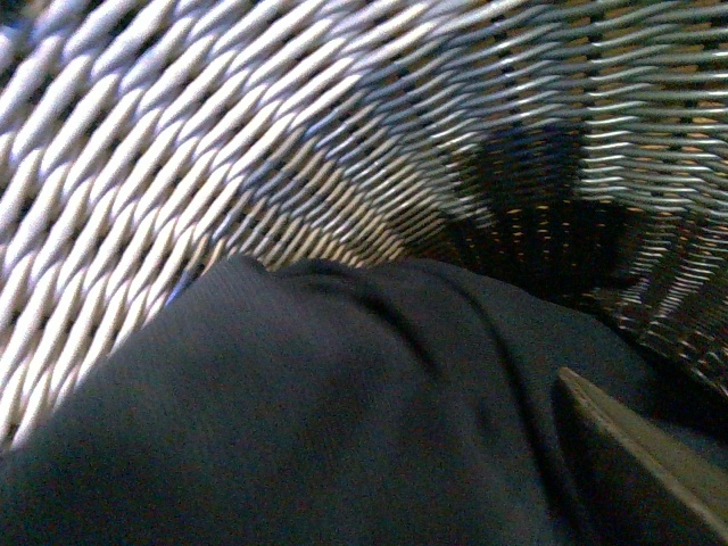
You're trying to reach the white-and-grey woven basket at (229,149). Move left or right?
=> Left.
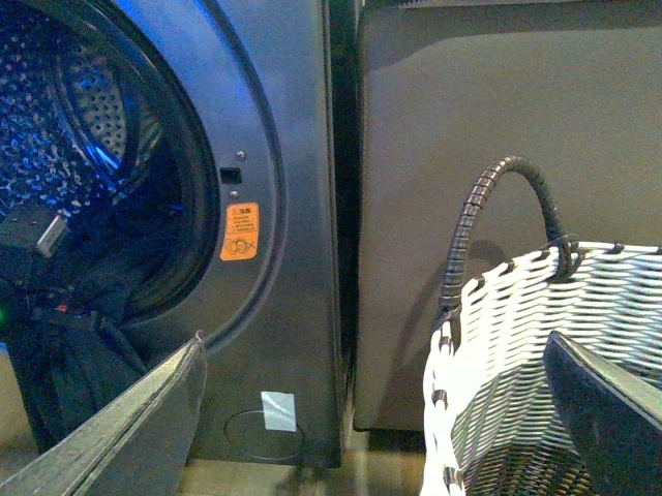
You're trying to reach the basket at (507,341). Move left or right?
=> Right.
